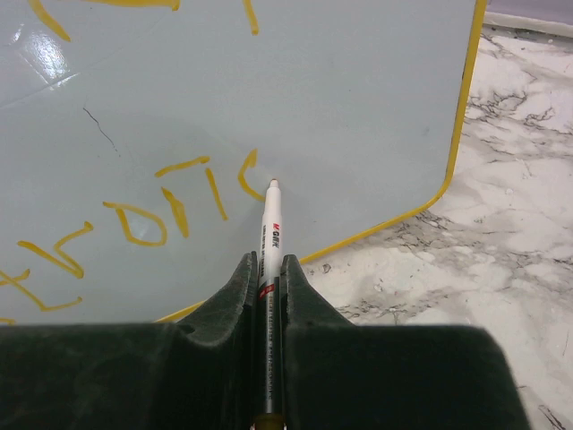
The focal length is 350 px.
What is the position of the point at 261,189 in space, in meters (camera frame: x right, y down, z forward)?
(-0.015, -0.016, 0.196)

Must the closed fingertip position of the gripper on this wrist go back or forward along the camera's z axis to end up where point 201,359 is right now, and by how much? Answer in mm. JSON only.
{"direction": "back", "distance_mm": 104}

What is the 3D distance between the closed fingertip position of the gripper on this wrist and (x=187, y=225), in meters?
0.069

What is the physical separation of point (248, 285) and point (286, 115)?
0.098 m

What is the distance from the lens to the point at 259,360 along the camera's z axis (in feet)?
0.318

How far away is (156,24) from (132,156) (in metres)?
0.056

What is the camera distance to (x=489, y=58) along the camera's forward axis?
347 millimetres

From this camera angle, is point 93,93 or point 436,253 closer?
point 93,93

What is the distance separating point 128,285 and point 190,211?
63mm

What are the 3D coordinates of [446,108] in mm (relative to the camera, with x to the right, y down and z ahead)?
(95, -66, 210)

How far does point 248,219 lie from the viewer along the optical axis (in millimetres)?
208

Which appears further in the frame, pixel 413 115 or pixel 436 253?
pixel 436 253

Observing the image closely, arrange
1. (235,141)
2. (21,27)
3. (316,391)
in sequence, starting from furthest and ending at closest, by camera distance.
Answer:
(235,141)
(21,27)
(316,391)

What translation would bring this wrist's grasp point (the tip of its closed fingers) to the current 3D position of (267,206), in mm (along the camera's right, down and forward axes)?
(-5, -25, 27)

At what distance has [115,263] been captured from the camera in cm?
19.3

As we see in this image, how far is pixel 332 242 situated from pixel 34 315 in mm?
187

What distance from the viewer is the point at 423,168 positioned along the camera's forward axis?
0.783 feet

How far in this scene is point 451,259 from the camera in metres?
0.269

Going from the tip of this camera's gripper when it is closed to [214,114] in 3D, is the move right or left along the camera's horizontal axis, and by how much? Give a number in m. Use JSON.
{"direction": "left", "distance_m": 0.028}

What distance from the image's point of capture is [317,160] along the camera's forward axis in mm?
198

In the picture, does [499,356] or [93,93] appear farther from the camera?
[93,93]

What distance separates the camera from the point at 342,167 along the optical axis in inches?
8.20

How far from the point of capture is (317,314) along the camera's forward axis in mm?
83

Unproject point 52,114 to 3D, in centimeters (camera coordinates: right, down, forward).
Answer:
(-9.2, -4.0, 13.5)

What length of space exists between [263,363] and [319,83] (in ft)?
0.421

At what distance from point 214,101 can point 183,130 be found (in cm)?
1.9

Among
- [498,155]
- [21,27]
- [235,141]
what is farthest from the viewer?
[498,155]
